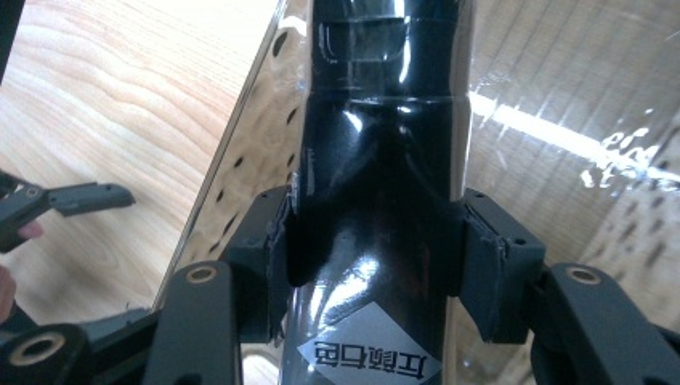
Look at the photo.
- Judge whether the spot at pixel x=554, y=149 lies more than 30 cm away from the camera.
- No.
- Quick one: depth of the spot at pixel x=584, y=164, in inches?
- 6.3 in.
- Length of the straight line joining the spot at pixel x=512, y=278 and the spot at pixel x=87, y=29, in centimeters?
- 32.1 cm.
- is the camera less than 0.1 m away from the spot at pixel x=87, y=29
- No.
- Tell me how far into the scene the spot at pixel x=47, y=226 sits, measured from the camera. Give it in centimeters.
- 28.5 cm.
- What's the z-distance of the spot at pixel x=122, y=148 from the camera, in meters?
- 0.253 m.
